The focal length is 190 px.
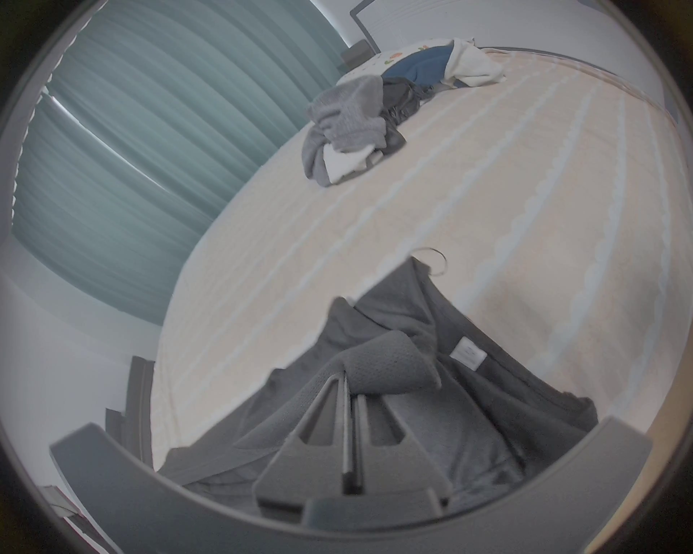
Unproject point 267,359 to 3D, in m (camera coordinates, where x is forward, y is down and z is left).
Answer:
(0.220, 0.106, 0.101)

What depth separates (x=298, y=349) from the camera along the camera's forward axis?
0.197 meters

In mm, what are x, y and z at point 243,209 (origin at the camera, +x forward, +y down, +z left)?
(660, -269, 407)

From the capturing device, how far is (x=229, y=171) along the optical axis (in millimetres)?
1123

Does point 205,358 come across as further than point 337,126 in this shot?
Yes

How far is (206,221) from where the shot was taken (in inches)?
49.79

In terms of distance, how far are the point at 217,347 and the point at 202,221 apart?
142.1 cm

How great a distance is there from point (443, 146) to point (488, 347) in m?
0.267

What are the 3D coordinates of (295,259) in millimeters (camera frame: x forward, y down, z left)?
(282, -28, 78)

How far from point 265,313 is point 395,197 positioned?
244mm

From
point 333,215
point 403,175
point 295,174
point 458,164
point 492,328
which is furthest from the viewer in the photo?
point 295,174

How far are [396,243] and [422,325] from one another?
9.2cm

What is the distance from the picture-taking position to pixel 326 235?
0.265 meters

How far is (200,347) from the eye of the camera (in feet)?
1.203

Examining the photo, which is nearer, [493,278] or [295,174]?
[493,278]

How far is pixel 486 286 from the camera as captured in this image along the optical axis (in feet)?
0.415

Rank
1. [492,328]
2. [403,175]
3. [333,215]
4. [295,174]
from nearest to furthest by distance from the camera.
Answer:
[492,328]
[403,175]
[333,215]
[295,174]

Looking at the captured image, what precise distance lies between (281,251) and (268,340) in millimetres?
154

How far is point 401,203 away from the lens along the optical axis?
0.703 ft

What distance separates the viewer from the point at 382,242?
0.667ft

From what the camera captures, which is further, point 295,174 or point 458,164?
point 295,174

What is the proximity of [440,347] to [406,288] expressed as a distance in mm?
56

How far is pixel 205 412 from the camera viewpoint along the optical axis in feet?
0.848
